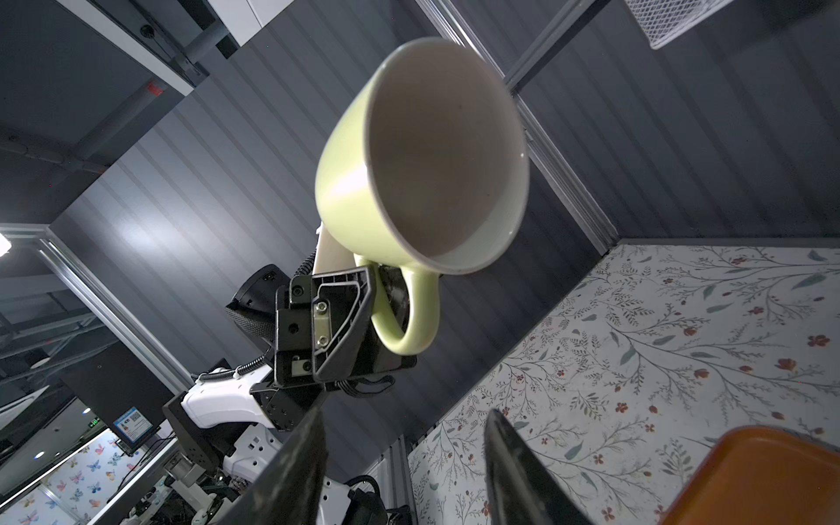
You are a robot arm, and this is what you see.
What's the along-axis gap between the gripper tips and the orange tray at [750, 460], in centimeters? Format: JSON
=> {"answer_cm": 11.2}
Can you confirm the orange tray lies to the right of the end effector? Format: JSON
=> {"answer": true}
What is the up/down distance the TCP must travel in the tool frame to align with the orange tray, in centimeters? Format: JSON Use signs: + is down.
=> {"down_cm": 21.7}
